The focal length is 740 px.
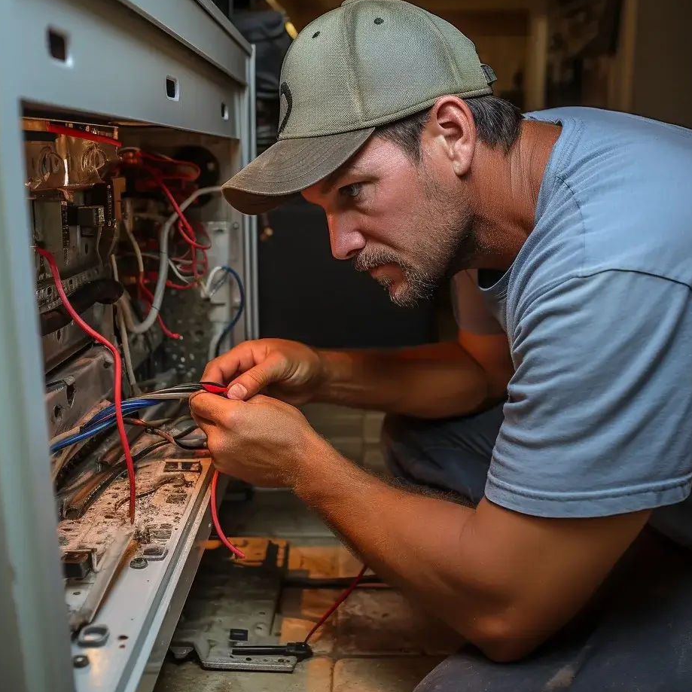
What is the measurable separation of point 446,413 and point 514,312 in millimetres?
589

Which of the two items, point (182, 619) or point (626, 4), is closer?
point (182, 619)

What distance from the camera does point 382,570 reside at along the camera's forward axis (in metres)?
0.95

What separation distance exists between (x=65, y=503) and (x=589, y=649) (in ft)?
2.32

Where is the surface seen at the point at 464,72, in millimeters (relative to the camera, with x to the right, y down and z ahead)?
(150, -347, 930)

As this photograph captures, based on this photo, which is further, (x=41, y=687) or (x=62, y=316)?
(x=62, y=316)

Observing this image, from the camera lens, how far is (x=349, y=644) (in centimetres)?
131

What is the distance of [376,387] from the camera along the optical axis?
55.9 inches

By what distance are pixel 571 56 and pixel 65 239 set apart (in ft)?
7.23

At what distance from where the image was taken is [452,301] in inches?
59.7

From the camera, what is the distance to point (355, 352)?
4.70 feet

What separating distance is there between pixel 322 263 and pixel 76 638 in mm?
1365

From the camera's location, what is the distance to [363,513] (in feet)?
3.12

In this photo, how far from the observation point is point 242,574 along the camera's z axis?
1.51 metres

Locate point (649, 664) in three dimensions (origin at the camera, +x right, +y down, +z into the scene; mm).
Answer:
(372, 390, 904)

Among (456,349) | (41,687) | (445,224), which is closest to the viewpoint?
(41,687)

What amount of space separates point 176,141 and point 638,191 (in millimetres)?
981

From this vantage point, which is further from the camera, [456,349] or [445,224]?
[456,349]

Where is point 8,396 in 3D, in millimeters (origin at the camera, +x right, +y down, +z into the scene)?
(-242, 36, 536)

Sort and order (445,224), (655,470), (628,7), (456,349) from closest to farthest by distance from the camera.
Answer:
1. (655,470)
2. (445,224)
3. (456,349)
4. (628,7)

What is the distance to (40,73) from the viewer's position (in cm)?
54

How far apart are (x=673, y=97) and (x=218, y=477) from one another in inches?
78.9

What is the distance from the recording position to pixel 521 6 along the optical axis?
282 cm
